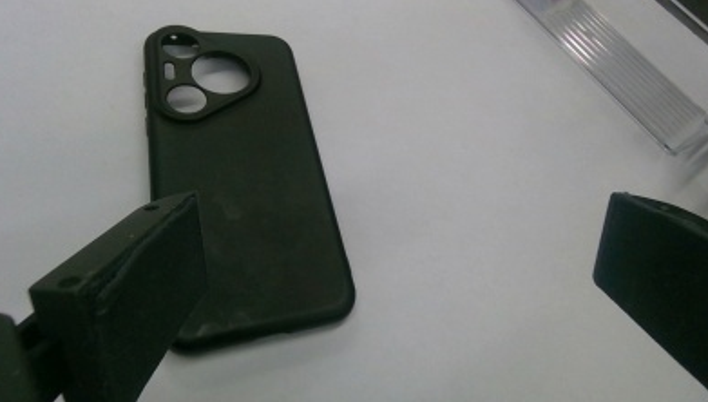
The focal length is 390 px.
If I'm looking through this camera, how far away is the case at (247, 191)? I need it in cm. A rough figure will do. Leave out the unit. 18
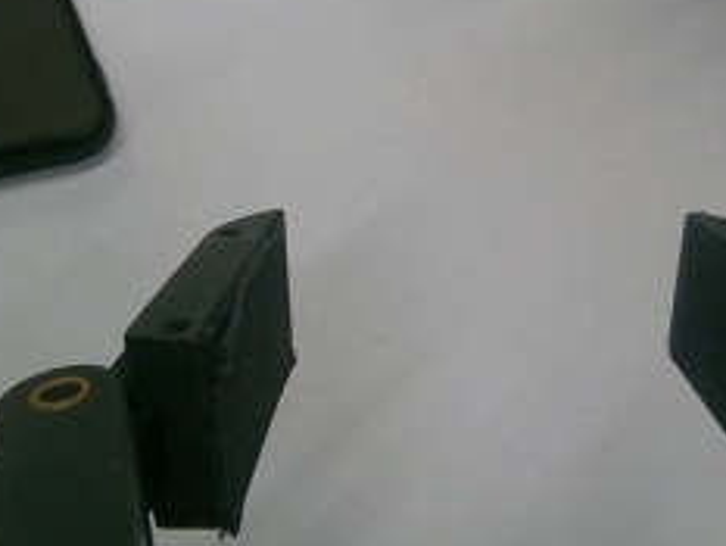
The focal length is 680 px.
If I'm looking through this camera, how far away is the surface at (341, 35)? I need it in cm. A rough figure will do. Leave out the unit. 21
